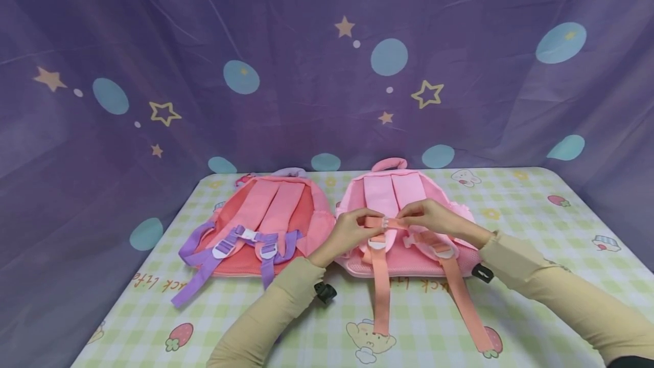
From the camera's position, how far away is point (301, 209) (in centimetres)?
58.0

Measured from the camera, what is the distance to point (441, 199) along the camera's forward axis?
543 millimetres

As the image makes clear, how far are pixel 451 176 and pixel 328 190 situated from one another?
339mm

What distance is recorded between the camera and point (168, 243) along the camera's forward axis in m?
0.564

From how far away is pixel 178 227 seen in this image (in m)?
0.604

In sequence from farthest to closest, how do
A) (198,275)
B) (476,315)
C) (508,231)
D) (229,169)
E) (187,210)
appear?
1. (229,169)
2. (187,210)
3. (508,231)
4. (198,275)
5. (476,315)

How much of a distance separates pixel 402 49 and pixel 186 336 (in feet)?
2.279

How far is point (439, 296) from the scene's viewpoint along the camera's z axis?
17.09 inches

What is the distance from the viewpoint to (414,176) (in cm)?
60.1

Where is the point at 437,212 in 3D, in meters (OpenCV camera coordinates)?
(0.169, 0.052, 0.398)

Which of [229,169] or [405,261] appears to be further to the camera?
[229,169]

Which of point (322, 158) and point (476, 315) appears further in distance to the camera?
point (322, 158)

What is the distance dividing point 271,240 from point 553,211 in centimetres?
63.1

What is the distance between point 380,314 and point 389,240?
135 mm

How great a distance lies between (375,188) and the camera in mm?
578

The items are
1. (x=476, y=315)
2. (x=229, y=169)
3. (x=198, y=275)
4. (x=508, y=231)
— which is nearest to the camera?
(x=476, y=315)

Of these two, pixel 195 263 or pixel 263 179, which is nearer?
pixel 195 263

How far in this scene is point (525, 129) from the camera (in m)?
0.564

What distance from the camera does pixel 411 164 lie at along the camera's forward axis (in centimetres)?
69.8

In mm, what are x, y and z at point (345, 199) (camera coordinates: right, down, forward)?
(29, 40, 573)

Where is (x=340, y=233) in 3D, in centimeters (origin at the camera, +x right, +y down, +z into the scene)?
(1.1, 9.1, 40.4)

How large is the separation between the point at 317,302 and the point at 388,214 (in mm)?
227

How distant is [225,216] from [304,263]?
276 mm
